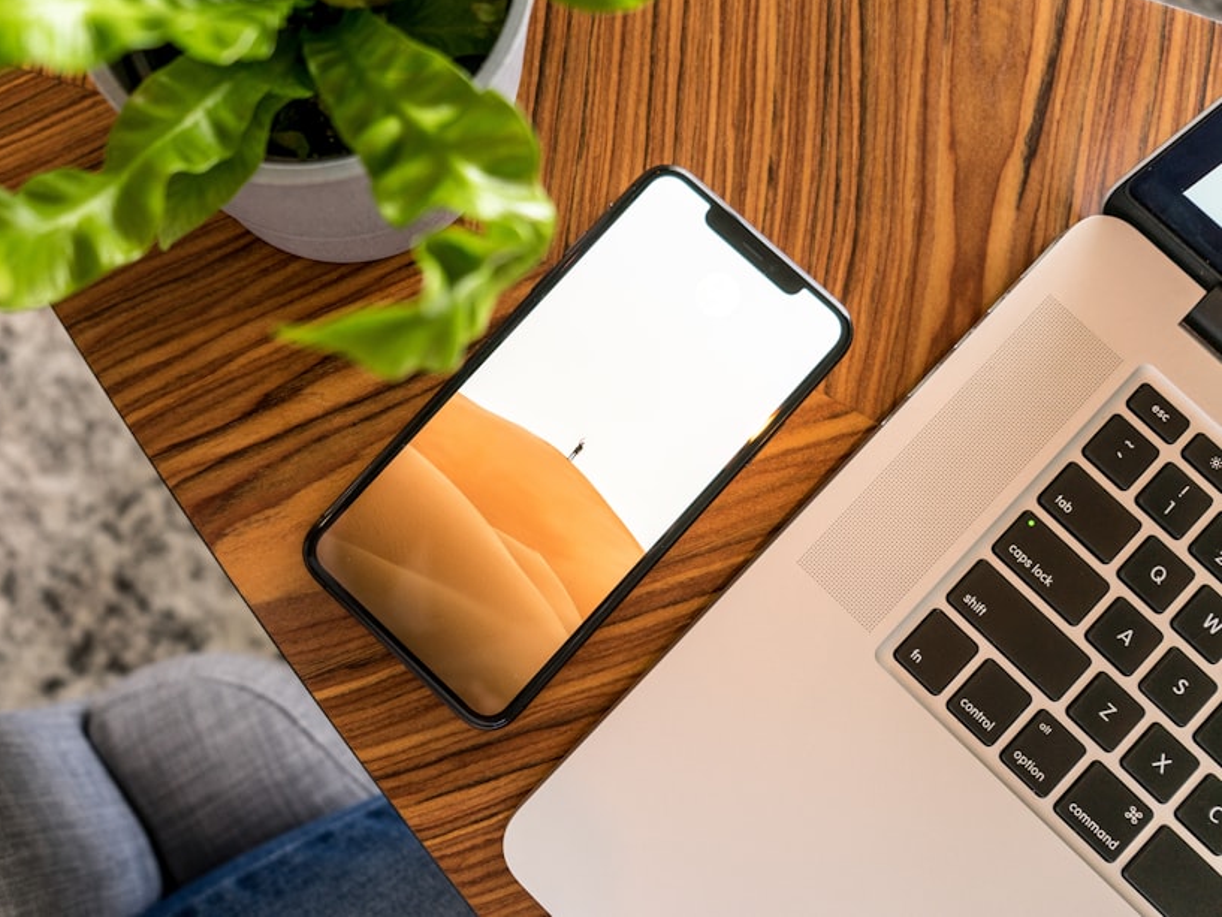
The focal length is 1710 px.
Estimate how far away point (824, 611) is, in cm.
44.1
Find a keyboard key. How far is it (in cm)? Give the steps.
Position in the image: (1019, 629)
Endpoints: (963, 576), (1074, 682)
Apparent size = √((1074 − 963)² + (682 − 576)²) = 153 px
Real size ≈ 3.9 cm
Depth = focal length × real size / apparent size = 1710 × 3.9 / 153 = 43.6 cm
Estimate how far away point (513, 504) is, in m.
0.45
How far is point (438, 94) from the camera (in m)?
0.32
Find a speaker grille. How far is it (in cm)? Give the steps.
Position in the image: (958, 462)
Endpoints: (835, 597), (1086, 328)
Apparent size = √((1086 − 835)² + (597 − 328)²) = 368 px
Real size ≈ 9.5 cm
Depth = focal length × real size / apparent size = 1710 × 9.5 / 368 = 44.1 cm
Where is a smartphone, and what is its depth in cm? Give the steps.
Position in the image: (578, 445)
Endpoints: (389, 646), (766, 243)
Apparent size = √((766 − 389)² + (646 − 243)²) = 552 px
Real size ≈ 14.5 cm
Depth = focal length × real size / apparent size = 1710 × 14.5 / 552 = 44.9 cm
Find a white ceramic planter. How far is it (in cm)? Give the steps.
Position in the image: (341, 183)
Endpoints: (252, 231), (524, 60)
Apparent size = √((524 − 252)² + (231 − 60)²) = 321 px
Real size ≈ 7.2 cm
Depth = focal length × real size / apparent size = 1710 × 7.2 / 321 = 38.4 cm
